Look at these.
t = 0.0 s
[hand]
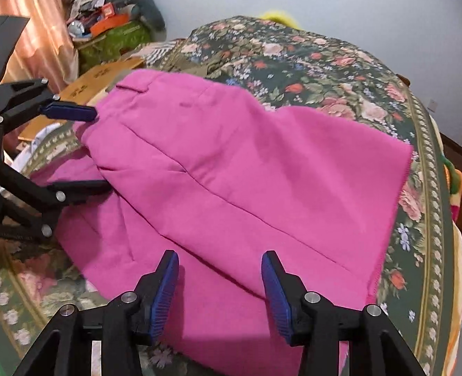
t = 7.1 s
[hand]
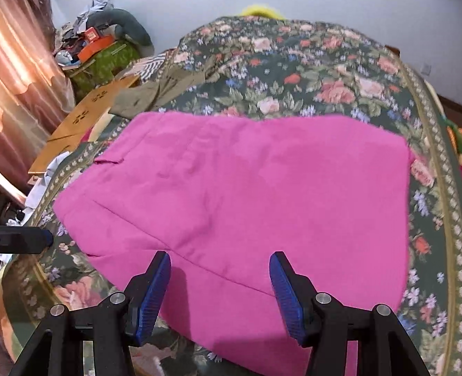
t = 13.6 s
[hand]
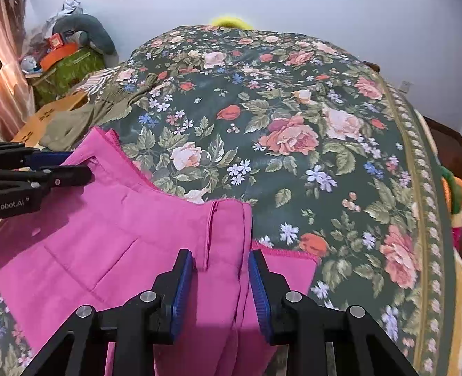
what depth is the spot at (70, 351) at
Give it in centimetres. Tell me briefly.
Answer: It's roughly 3.9 centimetres from the lens.
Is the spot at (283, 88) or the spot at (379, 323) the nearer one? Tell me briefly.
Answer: Closer: the spot at (379, 323)
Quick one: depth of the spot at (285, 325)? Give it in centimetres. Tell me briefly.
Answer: Estimated at 6.2 centimetres.
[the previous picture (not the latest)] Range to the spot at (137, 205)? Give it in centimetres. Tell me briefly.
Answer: About 16.6 centimetres from the camera.
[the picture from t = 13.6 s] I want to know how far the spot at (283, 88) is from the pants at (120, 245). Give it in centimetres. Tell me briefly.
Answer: roughly 25.0 centimetres
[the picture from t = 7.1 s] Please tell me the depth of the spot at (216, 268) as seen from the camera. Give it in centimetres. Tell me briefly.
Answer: Roughly 14.0 centimetres from the viewpoint.
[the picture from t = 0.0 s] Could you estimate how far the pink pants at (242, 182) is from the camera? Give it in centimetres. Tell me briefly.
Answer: Looks like 16.9 centimetres.
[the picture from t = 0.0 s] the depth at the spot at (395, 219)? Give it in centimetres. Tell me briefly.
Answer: Looks like 17.8 centimetres.
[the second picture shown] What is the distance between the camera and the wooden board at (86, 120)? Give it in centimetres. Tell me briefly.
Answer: The depth is 60.8 centimetres.
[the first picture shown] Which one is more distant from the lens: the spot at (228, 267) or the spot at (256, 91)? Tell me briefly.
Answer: The spot at (256, 91) sits farther back.
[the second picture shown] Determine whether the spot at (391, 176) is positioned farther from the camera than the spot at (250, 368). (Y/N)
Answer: Y
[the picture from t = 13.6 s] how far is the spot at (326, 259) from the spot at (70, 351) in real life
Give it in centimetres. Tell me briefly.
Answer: Best guess: 15.7 centimetres.
